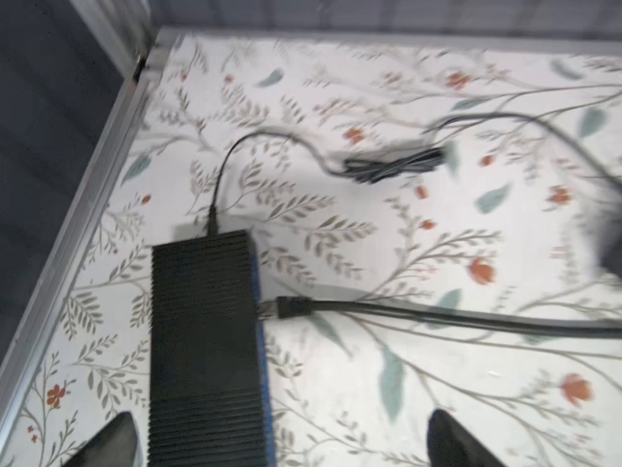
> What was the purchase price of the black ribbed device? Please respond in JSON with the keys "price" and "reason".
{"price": null, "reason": "The price cannot be determined from the photo."}
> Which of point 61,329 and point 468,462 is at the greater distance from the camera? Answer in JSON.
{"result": "point 61,329"}
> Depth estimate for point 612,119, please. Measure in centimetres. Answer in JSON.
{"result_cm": 24.7}
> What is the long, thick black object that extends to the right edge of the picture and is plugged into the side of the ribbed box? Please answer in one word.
Cable
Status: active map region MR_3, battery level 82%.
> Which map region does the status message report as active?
Map region MR_3.
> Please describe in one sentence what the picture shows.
A black ribbed electronic device with blue edges lies on a white surface patterned with leaves and flowers, with a thick black cable plugged into its side and a thinner, partly bundled black cord attached to its end.
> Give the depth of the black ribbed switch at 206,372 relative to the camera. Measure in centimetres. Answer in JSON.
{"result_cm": 17.2}
